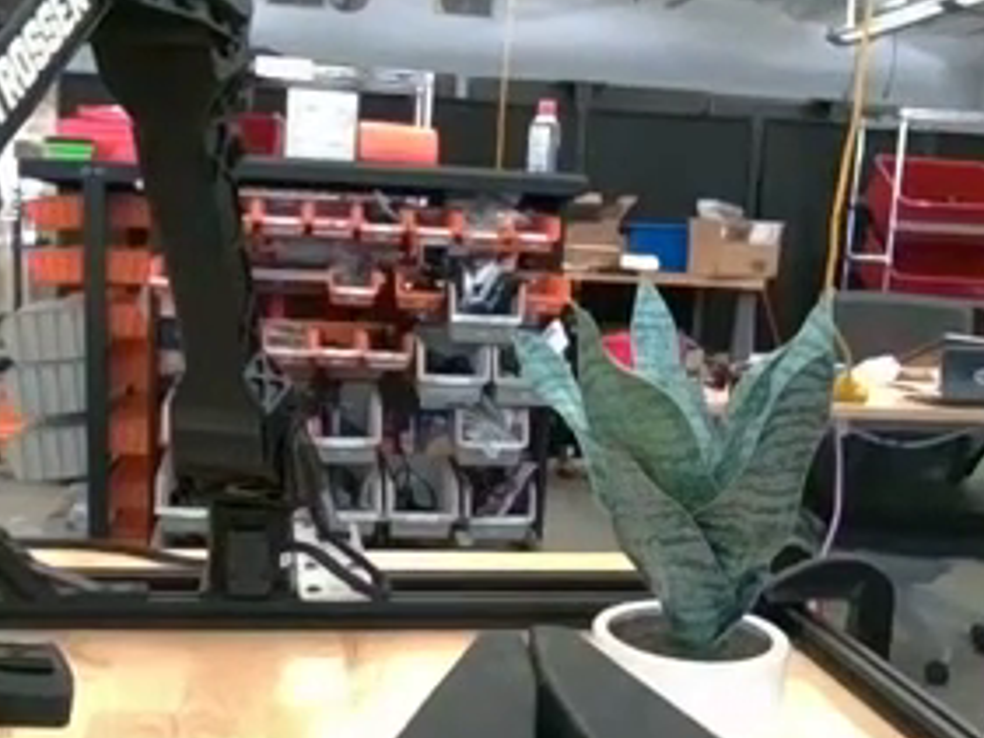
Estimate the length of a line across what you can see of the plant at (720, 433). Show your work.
Physical span ≈ 11.4 cm
Opposite edges: (603, 499), (835, 370)
Apparent span = √((835 - 603)² + (499 - 370)²) = 265 px
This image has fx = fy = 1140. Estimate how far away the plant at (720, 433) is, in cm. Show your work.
Distance = focal length × physical span / apparent span = 1140 × 11.4 / 265 = 49.0 cm
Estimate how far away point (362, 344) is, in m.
2.388
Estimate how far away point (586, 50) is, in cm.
491.6
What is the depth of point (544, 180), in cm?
240.1
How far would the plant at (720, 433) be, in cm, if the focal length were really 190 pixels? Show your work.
Distance = focal length × physical span / apparent span = 190 × 11.4 / 265 = 8.2 cm
